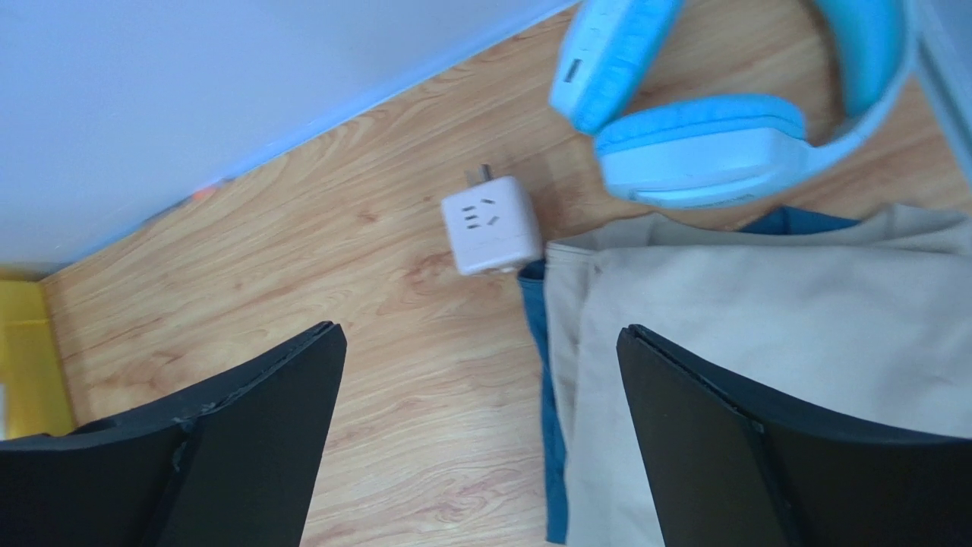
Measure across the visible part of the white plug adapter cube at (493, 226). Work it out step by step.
Real size ≈ 6.1 cm
Opposite edges: (449, 239), (534, 216)
Size in the image = √((534 − 449)² + (239 − 216)²) = 88 px
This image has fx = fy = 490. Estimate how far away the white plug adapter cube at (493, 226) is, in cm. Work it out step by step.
Depth = focal length × real size ÷ size in the image = 490 × 6.1 ÷ 88 = 34.0 cm
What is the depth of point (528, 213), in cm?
34.0
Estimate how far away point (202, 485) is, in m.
0.075
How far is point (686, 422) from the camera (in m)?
0.095
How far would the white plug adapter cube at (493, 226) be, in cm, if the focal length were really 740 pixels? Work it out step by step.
Depth = focal length × real size ÷ size in the image = 740 × 6.1 ÷ 88 = 51.3 cm
